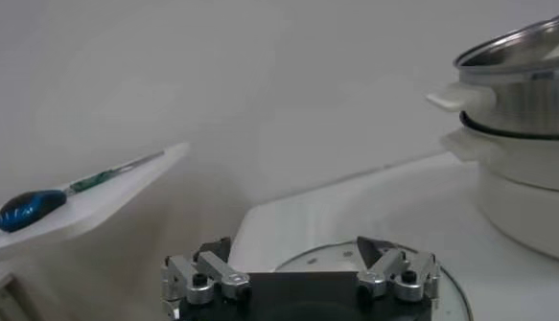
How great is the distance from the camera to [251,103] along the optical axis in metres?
0.681

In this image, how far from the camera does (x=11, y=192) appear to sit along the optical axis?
31.31 inches

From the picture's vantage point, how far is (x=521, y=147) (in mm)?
306

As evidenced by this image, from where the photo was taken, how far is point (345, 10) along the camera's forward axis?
0.610 m

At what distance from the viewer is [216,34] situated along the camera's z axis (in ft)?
2.090

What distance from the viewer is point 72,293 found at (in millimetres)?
918

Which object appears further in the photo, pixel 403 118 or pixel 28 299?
pixel 28 299

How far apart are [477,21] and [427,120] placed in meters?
0.201

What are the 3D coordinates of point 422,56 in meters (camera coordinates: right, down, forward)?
(0.283, -0.207, 0.628)

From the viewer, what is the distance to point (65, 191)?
1.775 ft

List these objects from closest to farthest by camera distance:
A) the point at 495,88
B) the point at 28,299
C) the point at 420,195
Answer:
the point at 495,88 < the point at 420,195 < the point at 28,299

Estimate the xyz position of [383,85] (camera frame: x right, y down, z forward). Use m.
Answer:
(0.213, -0.153, 0.651)

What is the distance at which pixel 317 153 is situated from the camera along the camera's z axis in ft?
2.325

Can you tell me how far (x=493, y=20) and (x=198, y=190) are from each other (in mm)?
707

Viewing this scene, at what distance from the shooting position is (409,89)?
650mm

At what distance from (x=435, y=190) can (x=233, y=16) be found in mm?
499

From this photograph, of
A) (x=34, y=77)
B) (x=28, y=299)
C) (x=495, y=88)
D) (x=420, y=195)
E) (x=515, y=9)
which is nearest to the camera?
(x=495, y=88)

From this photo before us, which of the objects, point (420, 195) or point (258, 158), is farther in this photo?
point (258, 158)

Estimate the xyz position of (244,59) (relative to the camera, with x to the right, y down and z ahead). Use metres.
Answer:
(-0.073, -0.206, 0.651)

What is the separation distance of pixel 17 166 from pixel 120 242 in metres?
0.308

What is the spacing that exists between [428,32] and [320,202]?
1.292 ft

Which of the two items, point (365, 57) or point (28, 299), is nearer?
point (365, 57)

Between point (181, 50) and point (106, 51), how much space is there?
161 mm
